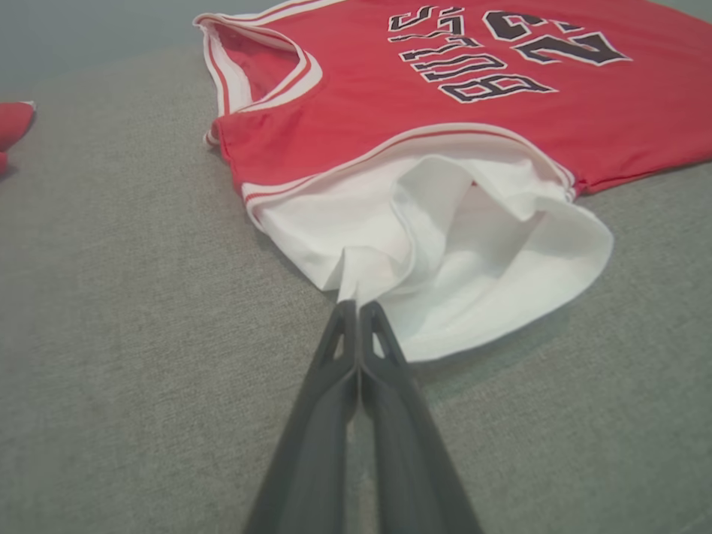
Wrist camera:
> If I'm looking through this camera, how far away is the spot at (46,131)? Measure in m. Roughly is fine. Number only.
0.24
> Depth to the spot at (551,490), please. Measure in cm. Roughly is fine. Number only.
12
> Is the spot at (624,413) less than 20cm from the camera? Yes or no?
yes
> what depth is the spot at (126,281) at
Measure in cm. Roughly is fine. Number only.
16
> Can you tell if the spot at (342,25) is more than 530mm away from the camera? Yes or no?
no
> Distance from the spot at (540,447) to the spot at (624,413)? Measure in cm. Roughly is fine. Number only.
4
